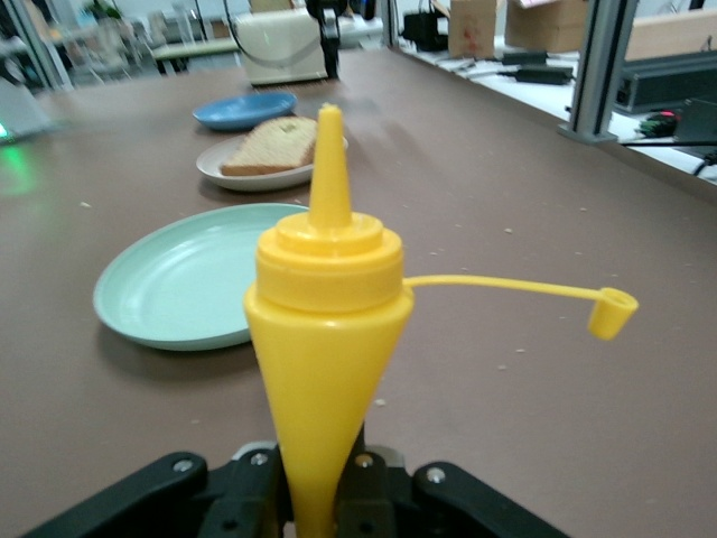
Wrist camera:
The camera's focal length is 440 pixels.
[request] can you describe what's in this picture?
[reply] a black gripper is in front of a brown table with a few plates, some food and a yellow container, with boxes and equipment in the background.
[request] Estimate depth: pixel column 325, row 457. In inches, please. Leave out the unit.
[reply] 4.4
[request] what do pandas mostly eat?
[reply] pandas mostly eat bamboo.
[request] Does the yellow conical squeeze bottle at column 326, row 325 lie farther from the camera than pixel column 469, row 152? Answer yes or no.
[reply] no
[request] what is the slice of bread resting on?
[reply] the slice of bread is on a white plate.
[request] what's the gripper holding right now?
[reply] a yellow squeeze bottle
